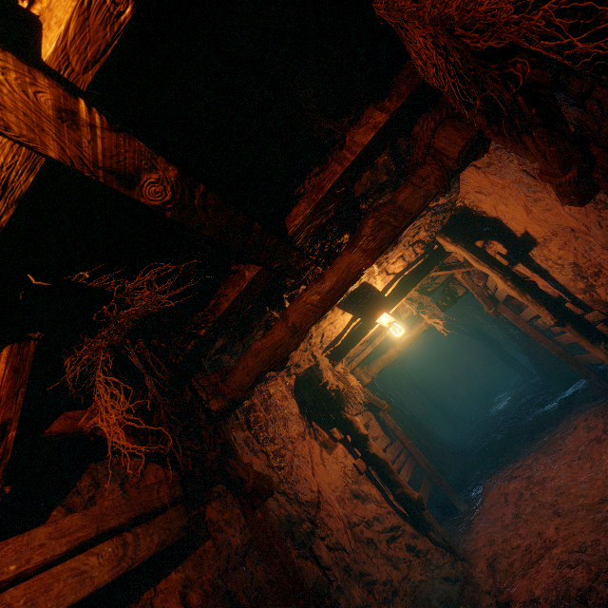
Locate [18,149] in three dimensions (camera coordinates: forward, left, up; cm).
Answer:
(126, 118, 64)

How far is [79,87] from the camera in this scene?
124 cm

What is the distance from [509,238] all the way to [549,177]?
3.75 meters

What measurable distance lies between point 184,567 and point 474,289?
7.44 m

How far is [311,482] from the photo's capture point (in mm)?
4742

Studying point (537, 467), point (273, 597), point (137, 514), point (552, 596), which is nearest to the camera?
point (137, 514)

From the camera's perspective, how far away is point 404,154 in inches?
146

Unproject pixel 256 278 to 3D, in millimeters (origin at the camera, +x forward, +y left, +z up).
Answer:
(2971, 460, 246)

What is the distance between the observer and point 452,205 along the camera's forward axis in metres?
5.79

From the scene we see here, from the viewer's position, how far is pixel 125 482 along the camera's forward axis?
3.03 m

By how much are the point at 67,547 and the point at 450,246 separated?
6.62 metres

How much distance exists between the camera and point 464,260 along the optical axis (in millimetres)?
6523

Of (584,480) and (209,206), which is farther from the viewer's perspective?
(584,480)

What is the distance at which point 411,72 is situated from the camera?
2527 mm

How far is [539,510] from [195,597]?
17.9 feet

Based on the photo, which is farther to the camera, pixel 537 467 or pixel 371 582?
pixel 537 467

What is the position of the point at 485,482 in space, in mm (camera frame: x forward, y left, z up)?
(7539, -4512, -4417)

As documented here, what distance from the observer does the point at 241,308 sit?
10.4ft

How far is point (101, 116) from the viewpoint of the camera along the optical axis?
4.27 feet

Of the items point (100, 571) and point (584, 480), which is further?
point (584, 480)

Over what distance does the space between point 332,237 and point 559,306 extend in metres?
4.22

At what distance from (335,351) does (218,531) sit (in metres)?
4.43

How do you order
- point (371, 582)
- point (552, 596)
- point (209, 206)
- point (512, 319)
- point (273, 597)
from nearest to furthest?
1. point (209, 206)
2. point (273, 597)
3. point (552, 596)
4. point (371, 582)
5. point (512, 319)
